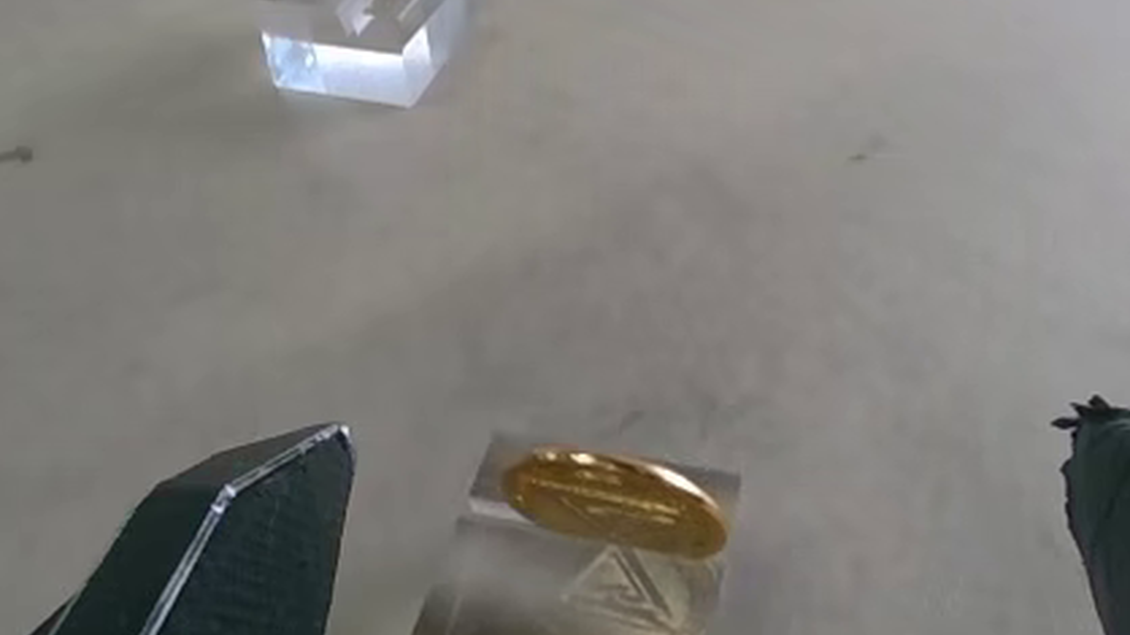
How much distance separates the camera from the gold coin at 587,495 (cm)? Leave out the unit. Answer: 11.8
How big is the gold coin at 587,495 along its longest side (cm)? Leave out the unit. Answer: 2.5
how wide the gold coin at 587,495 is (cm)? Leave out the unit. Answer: 1.0
